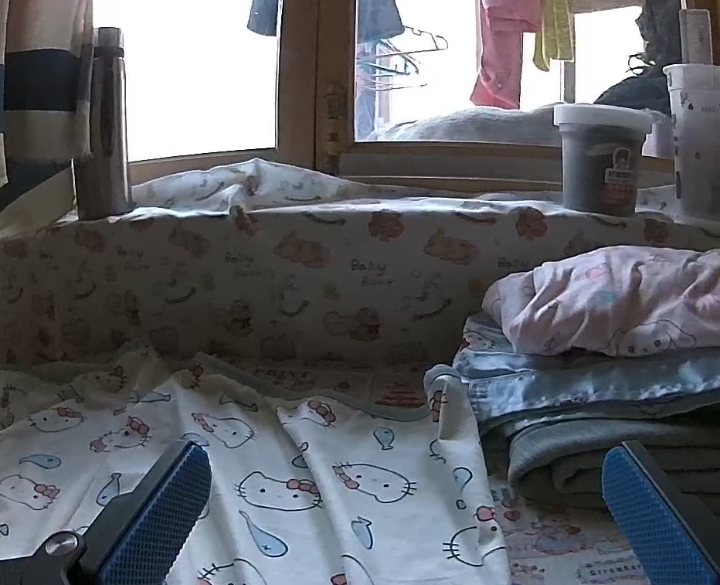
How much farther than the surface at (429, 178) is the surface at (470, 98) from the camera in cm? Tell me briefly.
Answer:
The surface at (470, 98) is farther by 43.3 cm.
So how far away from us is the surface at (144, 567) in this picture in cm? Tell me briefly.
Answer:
I'd estimate 7.3 cm.
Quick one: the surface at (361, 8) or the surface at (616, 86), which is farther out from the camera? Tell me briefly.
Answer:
I'd go with the surface at (616, 86).
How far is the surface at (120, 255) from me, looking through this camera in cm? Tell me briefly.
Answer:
It's roughly 45.4 cm from the lens.
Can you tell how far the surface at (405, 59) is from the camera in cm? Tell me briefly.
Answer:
It's 102.9 cm away.
